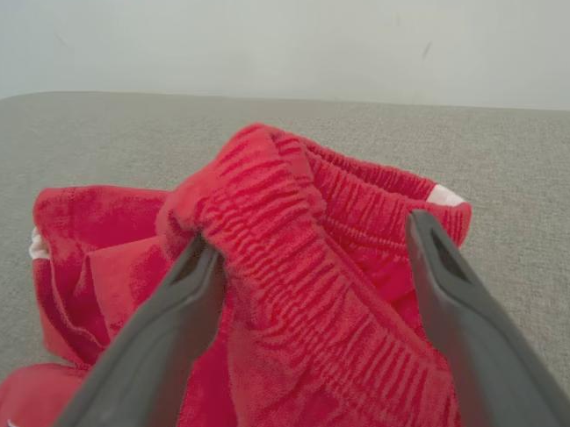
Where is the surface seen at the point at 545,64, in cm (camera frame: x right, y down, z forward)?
(29.1, -16.8, 44.8)

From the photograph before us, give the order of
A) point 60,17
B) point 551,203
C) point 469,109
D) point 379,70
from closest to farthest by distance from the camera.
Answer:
1. point 551,203
2. point 469,109
3. point 379,70
4. point 60,17

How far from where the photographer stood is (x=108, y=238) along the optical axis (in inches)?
9.64

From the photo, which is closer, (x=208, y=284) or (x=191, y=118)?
(x=208, y=284)

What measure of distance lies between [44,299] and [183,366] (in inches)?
6.06

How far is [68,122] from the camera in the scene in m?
0.470

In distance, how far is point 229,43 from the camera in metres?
0.603

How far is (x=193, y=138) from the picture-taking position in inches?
15.04

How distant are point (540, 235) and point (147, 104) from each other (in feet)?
1.315

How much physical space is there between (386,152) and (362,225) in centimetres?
18.8

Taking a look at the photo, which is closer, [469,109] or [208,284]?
[208,284]

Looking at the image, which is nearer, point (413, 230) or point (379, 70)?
point (413, 230)

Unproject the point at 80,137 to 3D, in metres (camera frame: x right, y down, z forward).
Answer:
(-0.192, -0.072, 0.428)

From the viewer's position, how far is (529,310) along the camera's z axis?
0.596 feet

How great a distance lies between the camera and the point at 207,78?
2.140ft

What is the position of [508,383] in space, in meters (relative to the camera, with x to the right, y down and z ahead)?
(0.034, 0.026, 0.062)

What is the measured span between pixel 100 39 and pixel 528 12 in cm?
60.4

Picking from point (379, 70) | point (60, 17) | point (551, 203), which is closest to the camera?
point (551, 203)

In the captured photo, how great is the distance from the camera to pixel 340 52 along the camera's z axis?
0.544 metres

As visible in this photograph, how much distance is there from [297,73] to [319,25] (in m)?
0.072

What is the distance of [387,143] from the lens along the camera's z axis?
1.054 ft

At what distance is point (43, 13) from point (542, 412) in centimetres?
84.6

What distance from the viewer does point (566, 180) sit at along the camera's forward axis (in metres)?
0.250
